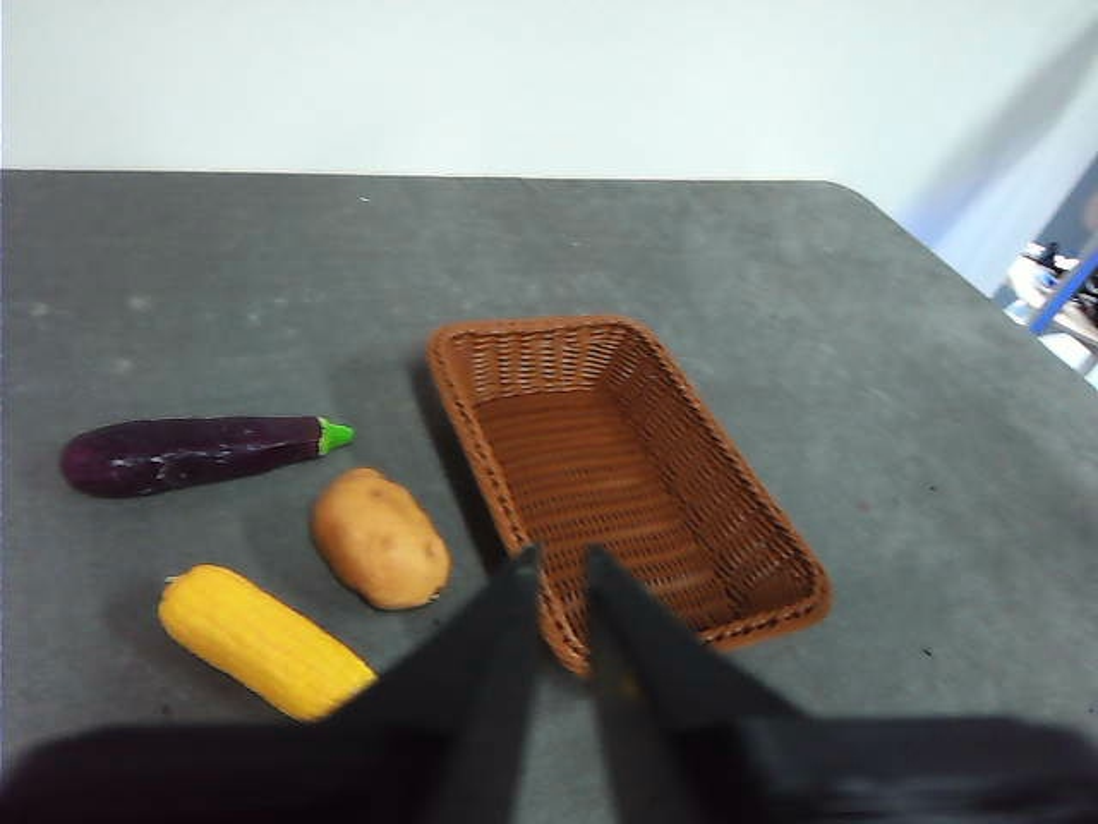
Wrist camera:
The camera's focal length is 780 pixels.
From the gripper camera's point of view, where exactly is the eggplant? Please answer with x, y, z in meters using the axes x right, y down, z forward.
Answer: [-0.252, 0.026, 0.454]
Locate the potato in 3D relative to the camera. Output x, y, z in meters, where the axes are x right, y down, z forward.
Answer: [-0.105, 0.069, 0.436]
